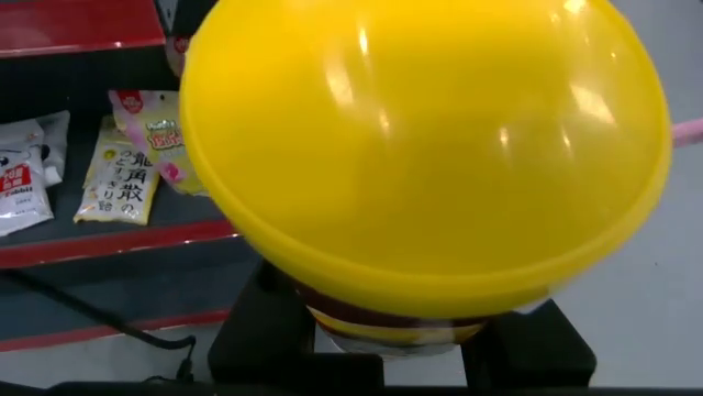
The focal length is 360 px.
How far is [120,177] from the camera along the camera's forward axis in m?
0.675

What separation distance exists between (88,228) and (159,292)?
1.281 feet

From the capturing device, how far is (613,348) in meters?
1.101

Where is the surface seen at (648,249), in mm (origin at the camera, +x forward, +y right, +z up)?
(1242, 1021, -169)

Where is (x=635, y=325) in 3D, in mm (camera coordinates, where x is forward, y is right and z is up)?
(1134, 890, -392)

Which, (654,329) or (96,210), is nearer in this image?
(96,210)

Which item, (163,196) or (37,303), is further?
(37,303)

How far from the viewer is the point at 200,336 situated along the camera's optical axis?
3.420 ft

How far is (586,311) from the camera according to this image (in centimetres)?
115.1

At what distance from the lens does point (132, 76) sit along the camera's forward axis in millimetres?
710

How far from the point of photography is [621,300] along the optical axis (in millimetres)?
1167

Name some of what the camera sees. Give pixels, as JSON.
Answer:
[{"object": "yellow lid", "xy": [427, 143]}]

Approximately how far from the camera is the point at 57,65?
26.40 inches

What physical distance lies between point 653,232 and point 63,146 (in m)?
1.728

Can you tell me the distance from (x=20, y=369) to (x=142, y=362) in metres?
0.317

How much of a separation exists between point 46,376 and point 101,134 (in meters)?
0.715

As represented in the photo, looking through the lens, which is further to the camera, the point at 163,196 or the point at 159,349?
the point at 159,349

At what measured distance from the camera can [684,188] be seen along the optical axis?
133.9 centimetres
